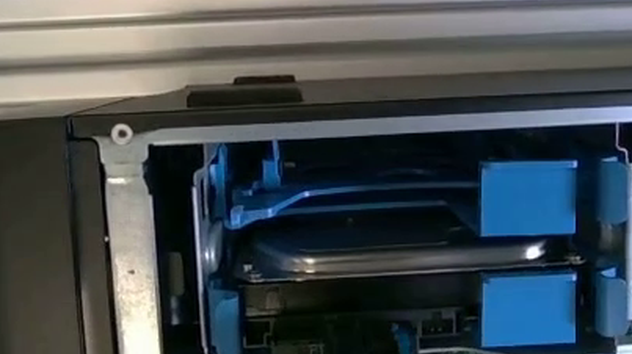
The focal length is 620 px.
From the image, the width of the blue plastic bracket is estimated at 26 mm.
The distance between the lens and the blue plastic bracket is 166 mm.
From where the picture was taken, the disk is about 177 mm away.
